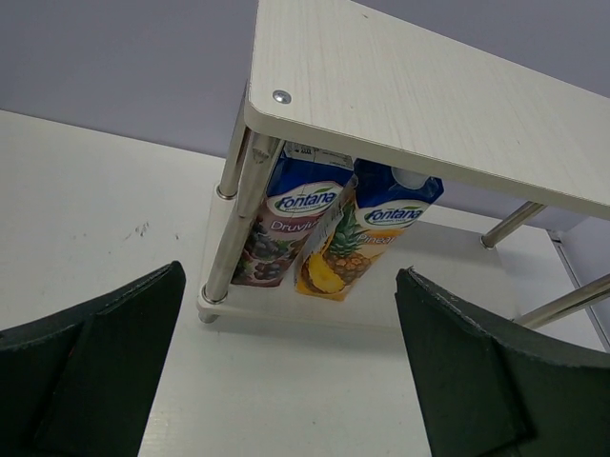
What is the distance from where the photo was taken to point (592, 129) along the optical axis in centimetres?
37.0

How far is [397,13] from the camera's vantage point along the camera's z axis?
477 millimetres

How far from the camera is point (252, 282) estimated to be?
44.6cm

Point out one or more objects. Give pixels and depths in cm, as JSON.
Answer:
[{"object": "pineapple carton", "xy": [367, 238], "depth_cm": 36.6}, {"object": "purple grape carton", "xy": [291, 224], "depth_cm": 34.0}, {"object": "shelf", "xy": [429, 105], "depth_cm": 28.4}]

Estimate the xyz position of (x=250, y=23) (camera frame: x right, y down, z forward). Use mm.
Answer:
(-70, -271, 482)

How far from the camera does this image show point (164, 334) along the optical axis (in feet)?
0.431

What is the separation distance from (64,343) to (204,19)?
1.641ft

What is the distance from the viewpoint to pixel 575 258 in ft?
2.849

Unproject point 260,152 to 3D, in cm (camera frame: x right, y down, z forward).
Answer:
(-2.9, -5.2, 25.0)

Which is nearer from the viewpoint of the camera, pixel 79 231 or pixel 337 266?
pixel 337 266

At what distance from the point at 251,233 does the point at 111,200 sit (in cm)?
28.8

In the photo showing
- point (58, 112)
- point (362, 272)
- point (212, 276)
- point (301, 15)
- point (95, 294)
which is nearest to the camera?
point (301, 15)

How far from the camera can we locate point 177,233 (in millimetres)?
544

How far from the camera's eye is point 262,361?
482 mm

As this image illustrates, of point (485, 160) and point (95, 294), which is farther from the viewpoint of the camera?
point (95, 294)

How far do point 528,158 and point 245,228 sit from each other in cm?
23.6

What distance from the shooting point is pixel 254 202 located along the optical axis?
29.4 cm

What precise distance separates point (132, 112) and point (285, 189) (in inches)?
15.87
